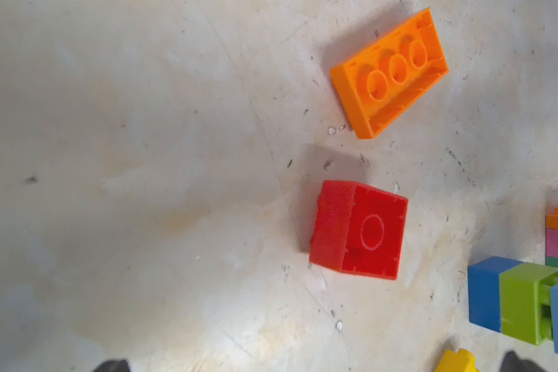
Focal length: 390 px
What's the minimum gripper opening that fits around the orange brick located at column 399, row 66 in mm? 31 millimetres.
Estimate the distance from the camera to the orange brick located at column 399, row 66. Report lengths in mm. 177 millimetres.
